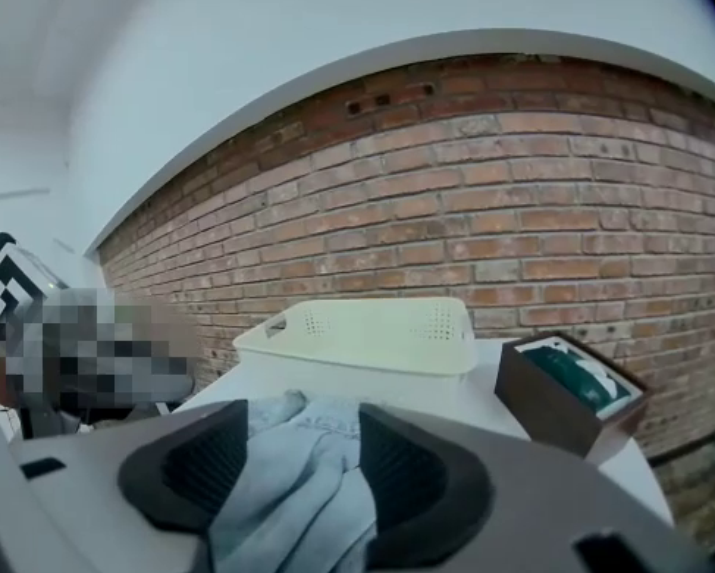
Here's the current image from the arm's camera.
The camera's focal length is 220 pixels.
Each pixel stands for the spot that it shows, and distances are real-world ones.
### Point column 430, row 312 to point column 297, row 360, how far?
around 27.1 centimetres

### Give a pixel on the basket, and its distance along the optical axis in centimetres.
column 366, row 334, 48.9 centimetres

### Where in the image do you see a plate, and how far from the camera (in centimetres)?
plate not visible

